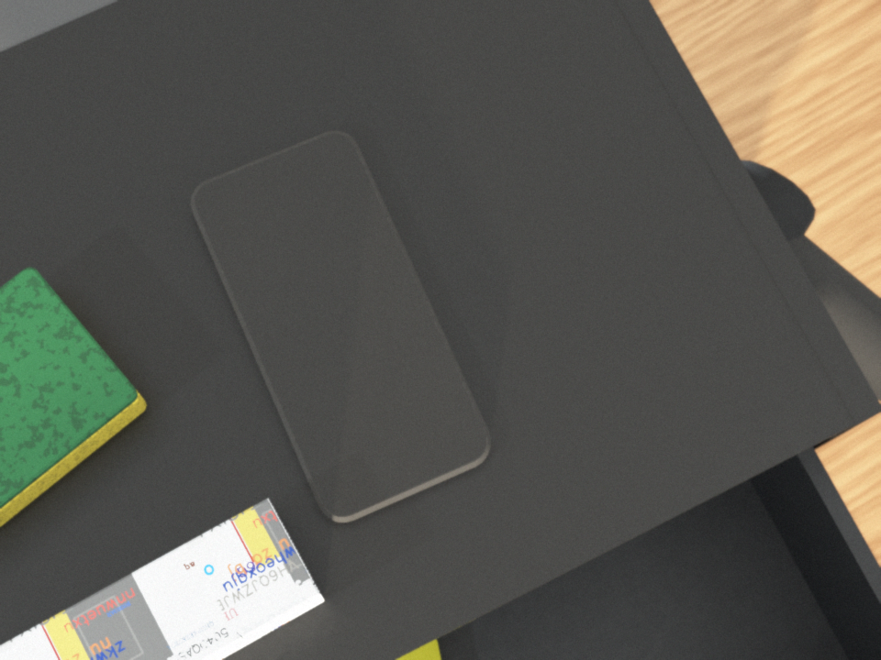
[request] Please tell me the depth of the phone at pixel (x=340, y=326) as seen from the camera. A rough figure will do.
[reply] From the lens, the phone at pixel (x=340, y=326) is about 0.64 m away.
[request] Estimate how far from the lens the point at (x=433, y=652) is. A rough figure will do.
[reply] Looking through the camera, the point at (x=433, y=652) is about 0.73 m away.
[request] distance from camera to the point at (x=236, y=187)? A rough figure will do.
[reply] The estimated depth of the point at (x=236, y=187) from the camera is 0.66 m.
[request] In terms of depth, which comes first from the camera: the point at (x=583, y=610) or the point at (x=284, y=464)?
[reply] Between the point at (x=583, y=610) and the point at (x=284, y=464), the lens is nearest to the point at (x=284, y=464).
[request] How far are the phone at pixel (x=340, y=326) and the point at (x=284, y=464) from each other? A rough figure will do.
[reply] The phone at pixel (x=340, y=326) and the point at (x=284, y=464) sit about 0.06 m from each other.
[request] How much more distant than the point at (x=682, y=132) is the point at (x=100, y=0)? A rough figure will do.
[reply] From the viewpoint, the point at (x=100, y=0) is farther than the point at (x=682, y=132) by approximately 1.36 m.
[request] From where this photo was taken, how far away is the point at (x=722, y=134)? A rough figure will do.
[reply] In this image, the depth of the point at (x=722, y=134) is roughly 0.68 m.
